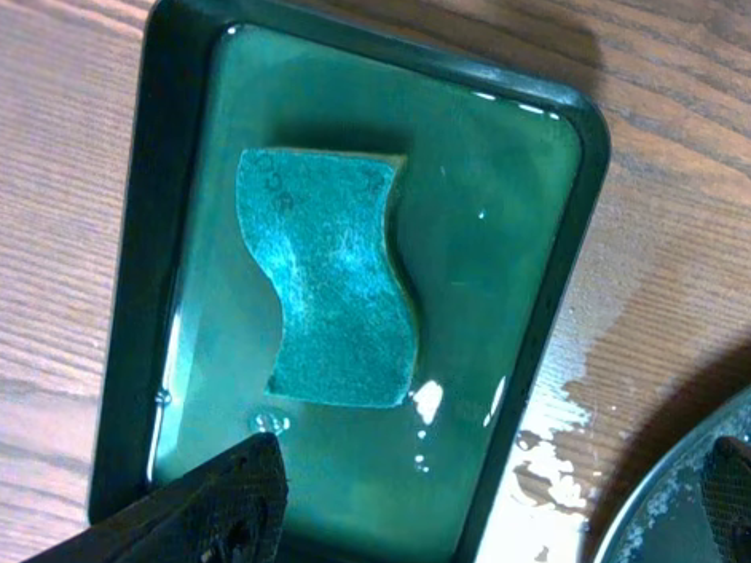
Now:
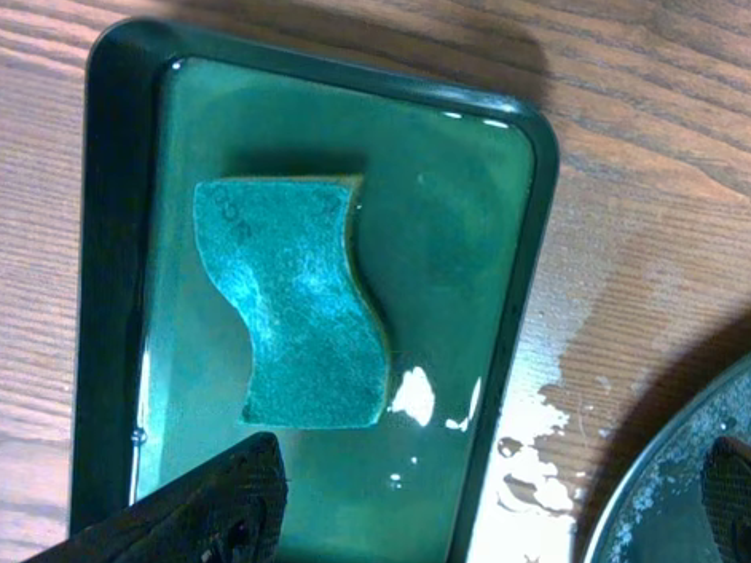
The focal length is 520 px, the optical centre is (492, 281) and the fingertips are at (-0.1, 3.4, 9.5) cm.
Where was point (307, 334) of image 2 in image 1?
[339, 310]
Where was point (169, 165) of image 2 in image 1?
[215, 130]
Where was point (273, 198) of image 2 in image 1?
[318, 171]
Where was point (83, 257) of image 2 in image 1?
[126, 215]
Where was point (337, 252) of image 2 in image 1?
[376, 231]
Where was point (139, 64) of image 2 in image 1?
[195, 27]
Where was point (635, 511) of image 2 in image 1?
[648, 515]
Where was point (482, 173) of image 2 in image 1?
[526, 162]
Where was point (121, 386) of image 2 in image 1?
[151, 346]
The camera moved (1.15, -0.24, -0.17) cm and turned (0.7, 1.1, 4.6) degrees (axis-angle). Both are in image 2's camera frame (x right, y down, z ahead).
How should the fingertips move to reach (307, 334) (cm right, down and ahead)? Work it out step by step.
In image 1: (339, 310)
Lens distortion: small
With the camera's turn undone = (339, 310) rotated by (-0.7, -1.1, -4.6) degrees = (331, 329)
Disparity in x = 331 - 307 = 24 px
Pixels from centre = 331 - 492 = -161 px
Depth = (focal length × move right - pixels from centre × move ahead) / disparity = (520 × 1.15 - (-161) × (-0.17)) / 24 = (598 - 27.37) / 24 = 570.63 / 24 = 23.8 cm
Right of the camera = (x - centre x) × depth / focal length = (307 - 492) × 23.8 / 520 = -8.5 cm
Down from the camera = (y - centre y) × depth / focal length = (334 - 281) × 23.8 / 520 = 2.4 cm
From the fingertips = (right, down, depth) - fingertips = (-8.5, 2.4, 23.8) - (-0.1, 3.4, 9.5) = (-8.4, -1.0, 14.3) cm
If I closed now, would that point be between the fingertips? no
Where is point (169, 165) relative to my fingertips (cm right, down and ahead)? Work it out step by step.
In image 1: (215, 130)
Lens distortion: small
With the camera's turn undone = (215, 130) rotated by (-0.7, -1.1, -4.6) degrees = (192, 159)
Disparity in x = 192 - 169 = 23 px
Pixels from centre = 192 - 492 = -300 px
Depth = (focal length × move right - pixels from centre × move ahead) / disparity = (520 × 1.15 - (-300) × (-0.17)) / 23 = (598 - 51) / 23 = 547 / 23 = 23.8 cm
Right of the camera ≈ -15.0 cm
Down from the camera ≈ -5.4 cm
From the fingertips = (right, down, depth) - fingertips = (-15.0, -5.4, 23.8) - (-0.1, 3.4, 9.5) = (-14.9, -8.8, 14.3) cm
If I closed now, would that point be between the fingertips? no
